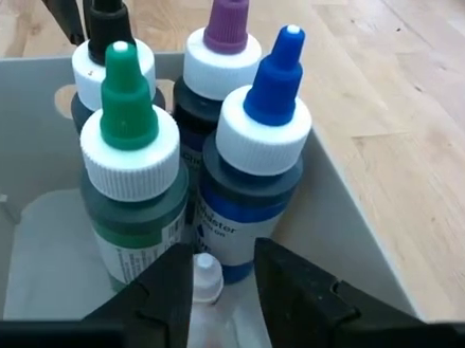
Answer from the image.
Prompt: Work out how far left or right the white cap at pixel 258,147 is from the claw. [inches] Number only. Positive means right.
Response: 0.3

Prompt: From the end effector's own viewpoint, up or down to point at the white cap at pixel 258,147?
Response: up

